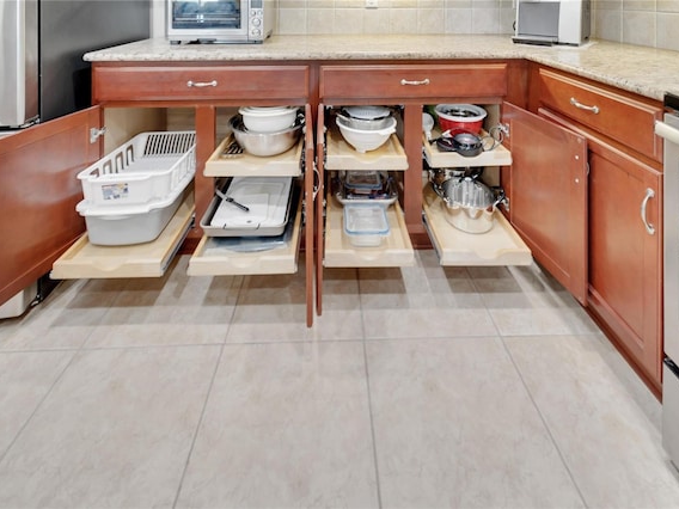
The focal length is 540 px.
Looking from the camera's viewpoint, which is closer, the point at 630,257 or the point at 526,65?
the point at 630,257

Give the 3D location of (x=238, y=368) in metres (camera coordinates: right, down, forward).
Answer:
(-0.30, 0.34, 1.61)

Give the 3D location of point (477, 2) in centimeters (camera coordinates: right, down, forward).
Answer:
(71, -129, 274)

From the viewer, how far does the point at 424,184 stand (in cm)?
253

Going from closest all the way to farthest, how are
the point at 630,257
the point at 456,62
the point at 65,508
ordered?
1. the point at 65,508
2. the point at 630,257
3. the point at 456,62

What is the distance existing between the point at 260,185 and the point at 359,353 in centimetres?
96

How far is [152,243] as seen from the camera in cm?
200

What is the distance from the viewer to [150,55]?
76.8 inches

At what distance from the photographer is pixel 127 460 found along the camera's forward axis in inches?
49.3

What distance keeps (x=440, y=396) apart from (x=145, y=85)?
152 cm

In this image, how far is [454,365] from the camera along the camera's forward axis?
5.31 ft

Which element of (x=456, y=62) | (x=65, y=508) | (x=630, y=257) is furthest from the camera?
(x=456, y=62)

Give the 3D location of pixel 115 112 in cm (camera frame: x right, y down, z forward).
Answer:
(-92, -58, 220)

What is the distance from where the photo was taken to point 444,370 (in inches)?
62.6

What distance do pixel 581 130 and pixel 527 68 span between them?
0.51 metres

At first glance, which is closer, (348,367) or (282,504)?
(282,504)

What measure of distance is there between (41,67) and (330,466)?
1602 millimetres

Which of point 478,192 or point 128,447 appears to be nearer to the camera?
point 128,447

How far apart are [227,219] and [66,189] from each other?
56 centimetres

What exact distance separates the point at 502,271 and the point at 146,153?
1.64m

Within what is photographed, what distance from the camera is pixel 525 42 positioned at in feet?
7.63

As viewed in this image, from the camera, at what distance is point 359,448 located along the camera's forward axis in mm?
1290

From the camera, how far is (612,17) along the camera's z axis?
7.77 ft
